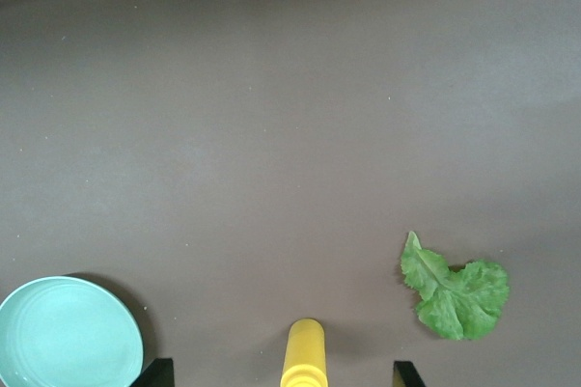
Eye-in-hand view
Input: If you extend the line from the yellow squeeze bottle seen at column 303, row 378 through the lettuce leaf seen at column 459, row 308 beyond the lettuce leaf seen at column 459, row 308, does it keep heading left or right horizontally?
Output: Right
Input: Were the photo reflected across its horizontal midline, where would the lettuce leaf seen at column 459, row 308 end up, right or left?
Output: Right
